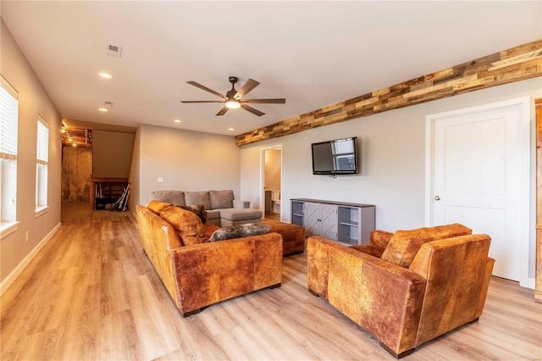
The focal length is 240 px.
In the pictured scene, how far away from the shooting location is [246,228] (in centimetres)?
249

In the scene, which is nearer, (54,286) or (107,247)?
(54,286)

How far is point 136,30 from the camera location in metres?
2.31

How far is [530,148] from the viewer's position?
8.61ft

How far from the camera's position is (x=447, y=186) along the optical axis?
3.30 meters

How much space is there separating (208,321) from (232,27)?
2622mm

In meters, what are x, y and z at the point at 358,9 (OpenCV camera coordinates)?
(0.73, -1.43, 2.01)

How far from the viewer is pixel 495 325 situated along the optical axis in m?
1.96

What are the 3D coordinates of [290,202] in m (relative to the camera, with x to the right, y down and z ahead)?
(0.45, 0.51, 5.64)

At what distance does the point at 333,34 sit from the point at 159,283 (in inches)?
126

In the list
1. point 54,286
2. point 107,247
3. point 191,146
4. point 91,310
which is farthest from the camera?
point 191,146

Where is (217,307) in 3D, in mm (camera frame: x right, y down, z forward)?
(-499, 1175, 2229)

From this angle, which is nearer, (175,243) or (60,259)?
(175,243)

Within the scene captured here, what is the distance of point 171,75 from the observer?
3297 millimetres

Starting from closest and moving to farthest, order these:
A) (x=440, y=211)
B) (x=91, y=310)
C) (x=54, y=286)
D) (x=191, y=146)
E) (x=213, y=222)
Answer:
(x=91, y=310) → (x=54, y=286) → (x=440, y=211) → (x=213, y=222) → (x=191, y=146)

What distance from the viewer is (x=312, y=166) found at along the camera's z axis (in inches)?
208

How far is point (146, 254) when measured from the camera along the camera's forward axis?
145 inches

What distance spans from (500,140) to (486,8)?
1.58 meters

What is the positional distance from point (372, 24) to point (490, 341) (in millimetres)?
2742

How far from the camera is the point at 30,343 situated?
66.1 inches

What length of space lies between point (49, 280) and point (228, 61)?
3231 millimetres

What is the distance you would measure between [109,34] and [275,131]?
407 centimetres

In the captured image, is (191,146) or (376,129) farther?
(191,146)
